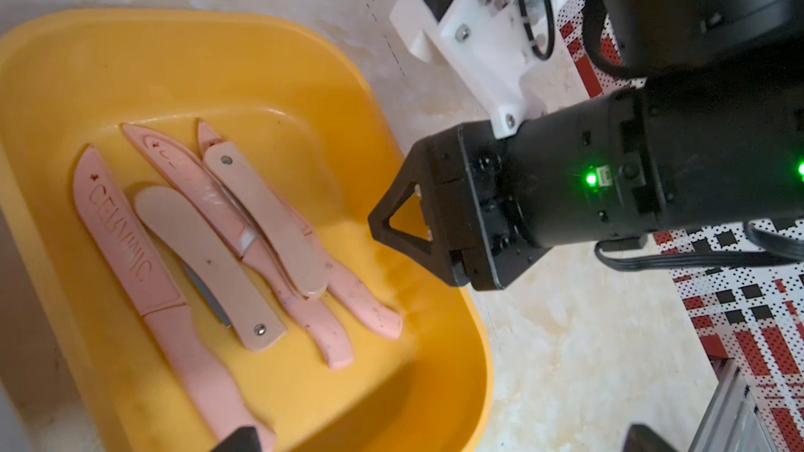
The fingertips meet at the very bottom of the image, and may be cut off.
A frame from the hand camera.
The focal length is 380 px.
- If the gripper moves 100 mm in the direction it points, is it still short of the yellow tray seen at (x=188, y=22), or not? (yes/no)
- Yes.
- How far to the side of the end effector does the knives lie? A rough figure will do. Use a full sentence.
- To be in line with the knives, the fingertips should slide 120 mm left.
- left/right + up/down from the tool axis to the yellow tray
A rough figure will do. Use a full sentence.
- Lining up the fingers on the yellow tray means moving them 121 mm left and 91 mm up.
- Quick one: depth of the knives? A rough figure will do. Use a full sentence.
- From the viewpoint of this photo, the knives are 209 mm away.
